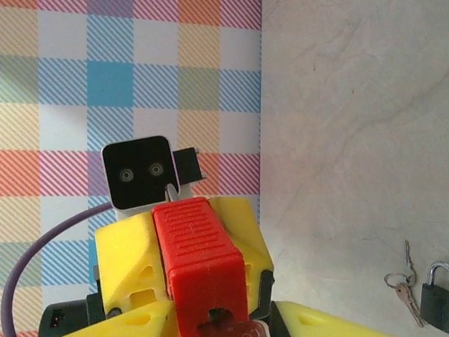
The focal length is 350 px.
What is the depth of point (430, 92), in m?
0.289
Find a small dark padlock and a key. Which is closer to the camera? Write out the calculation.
Small dark padlock: pixel (442, 305), depth ≈ 26.5 cm
Key: pixel (402, 289), depth ≈ 31.5 cm
Comparison: 26.5 < 31.5
Answer: small dark padlock
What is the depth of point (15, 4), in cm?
64.4
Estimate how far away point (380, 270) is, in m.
0.351
